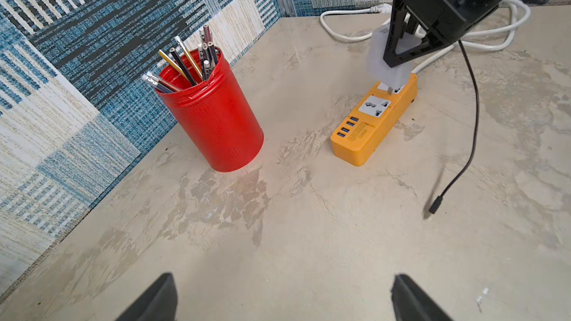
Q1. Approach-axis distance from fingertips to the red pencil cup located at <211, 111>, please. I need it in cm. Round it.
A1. 27 cm

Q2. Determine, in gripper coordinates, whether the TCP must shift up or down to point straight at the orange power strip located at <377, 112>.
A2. down

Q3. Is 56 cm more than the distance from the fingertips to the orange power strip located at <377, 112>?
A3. yes

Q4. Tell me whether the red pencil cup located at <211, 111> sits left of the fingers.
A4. yes

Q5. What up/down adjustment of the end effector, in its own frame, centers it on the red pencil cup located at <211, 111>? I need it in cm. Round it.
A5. down 4 cm

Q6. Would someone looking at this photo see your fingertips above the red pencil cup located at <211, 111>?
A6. no

